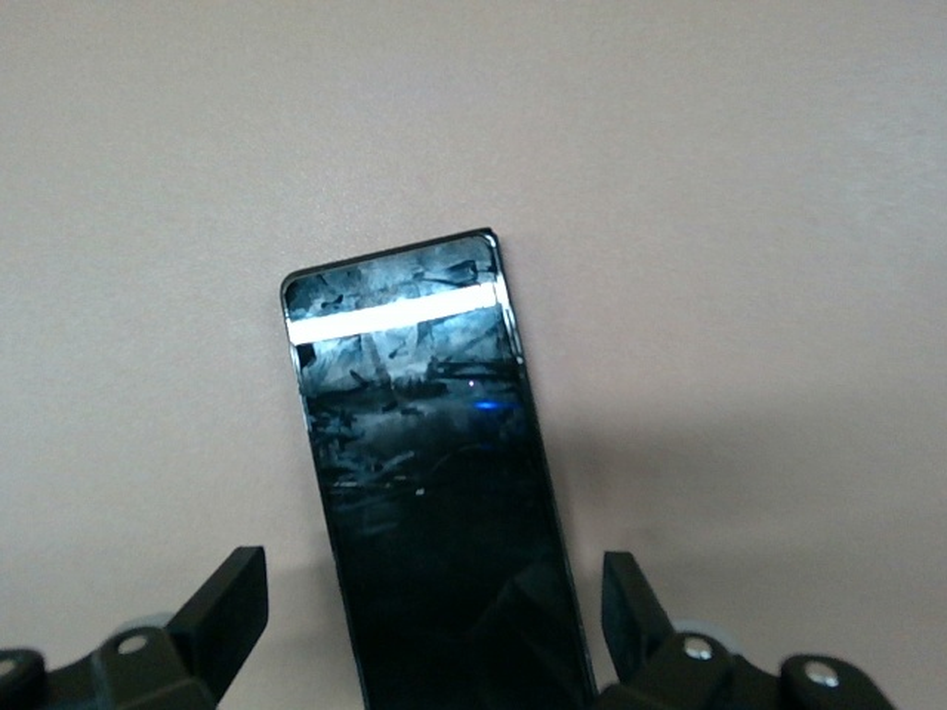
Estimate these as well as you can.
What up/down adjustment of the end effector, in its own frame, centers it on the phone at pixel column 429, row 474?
up by 2.3 centimetres
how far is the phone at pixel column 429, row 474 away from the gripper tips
2.7 centimetres
